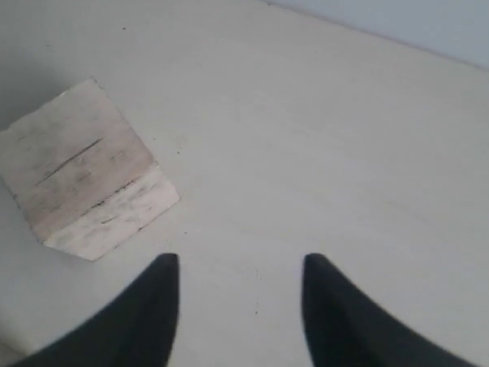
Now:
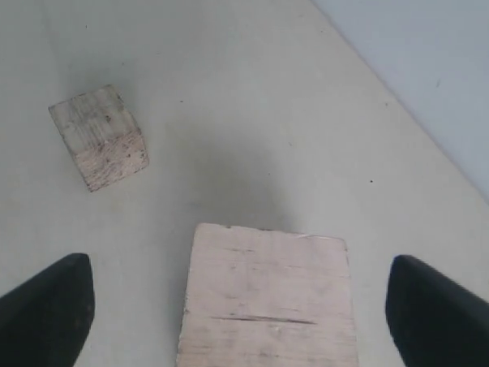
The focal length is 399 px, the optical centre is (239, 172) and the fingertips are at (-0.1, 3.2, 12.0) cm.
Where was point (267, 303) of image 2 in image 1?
[65, 151]
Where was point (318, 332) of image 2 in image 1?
[107, 141]
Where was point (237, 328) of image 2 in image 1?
[54, 179]
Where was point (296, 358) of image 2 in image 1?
[101, 165]
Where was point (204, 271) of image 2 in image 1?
[10, 165]
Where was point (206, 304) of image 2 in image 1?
[24, 182]
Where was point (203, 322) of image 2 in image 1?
[30, 193]
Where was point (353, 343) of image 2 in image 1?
[131, 130]
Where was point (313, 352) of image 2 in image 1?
[110, 154]
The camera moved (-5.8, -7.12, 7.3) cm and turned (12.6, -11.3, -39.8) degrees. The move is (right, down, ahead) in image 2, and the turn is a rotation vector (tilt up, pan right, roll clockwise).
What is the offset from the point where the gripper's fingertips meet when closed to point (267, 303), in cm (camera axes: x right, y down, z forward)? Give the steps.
Same point in image 1: (65, 151)
Lens distortion: small
With the camera's turn undone = (65, 151) rotated by (-12.6, 11.3, 39.8) degrees = (170, 157)
Parallax in y = 157 - 303 = -146 px
Pixels from centre = 157 - 172 = -15 px
Depth = (focal length * move down - pixels from centre * move ahead) / parallax = (399 * (-7.12) - (-15) * 7.3) / (-146) = (-2840.88 - (-109.5)) / (-146) = -2731.38 / (-146) = 18.7 cm
Right of the camera = (x - centre x) * depth / focal length = (267 - 239) * 18.7 / 399 = 1.3 cm
Down from the camera = (y - centre y) * depth / focal length = (303 - 172) * 18.7 / 399 = 6.1 cm
Offset = (right, down, depth) - fingertips = (1.3, 6.1, 18.7) - (-0.1, 3.2, 12.0) = (1.4, 2.9, 6.7) cm
Between the fingers? no
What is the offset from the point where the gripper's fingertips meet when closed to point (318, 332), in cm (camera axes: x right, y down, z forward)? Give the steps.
Same point in image 1: (107, 141)
Lens distortion: small
With the camera's turn undone = (107, 141) rotated by (-12.6, 11.3, 39.8) degrees = (204, 174)
Parallax in y = 174 - 332 = -158 px
Pixels from centre = 174 - 172 = 2 px
Depth = (focal length * move down - pixels from centre * move ahead) / parallax = (399 * (-7.12) - 2 * 7.3) / (-158) = (-2840.88 - 14.6) / (-158) = -2855.48 / (-158) = 18.1 cm
Right of the camera = (x - centre x) * depth / focal length = (318 - 239) * 18.1 / 399 = 3.6 cm
Down from the camera = (y - centre y) * depth / focal length = (332 - 172) * 18.1 / 399 = 7.3 cm
Offset = (right, down, depth) - fingertips = (3.6, 7.3, 18.1) - (-0.1, 3.2, 12.0) = (3.7, 4.1, 6.1) cm
Between the fingers? no
